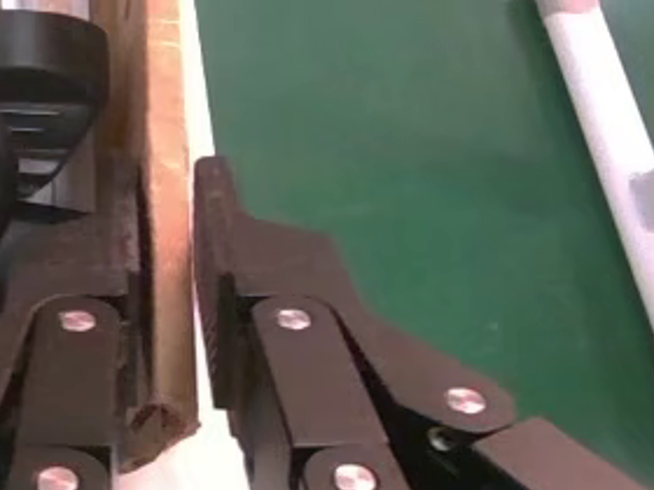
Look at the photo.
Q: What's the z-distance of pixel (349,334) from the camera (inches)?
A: 4.5 in.
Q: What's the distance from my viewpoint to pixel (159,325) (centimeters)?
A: 13.7 cm.
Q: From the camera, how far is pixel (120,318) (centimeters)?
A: 11.6 cm.
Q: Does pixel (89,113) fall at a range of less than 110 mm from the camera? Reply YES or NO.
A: NO.
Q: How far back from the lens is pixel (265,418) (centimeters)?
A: 10.7 cm.
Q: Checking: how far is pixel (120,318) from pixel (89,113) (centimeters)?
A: 6.6 cm.
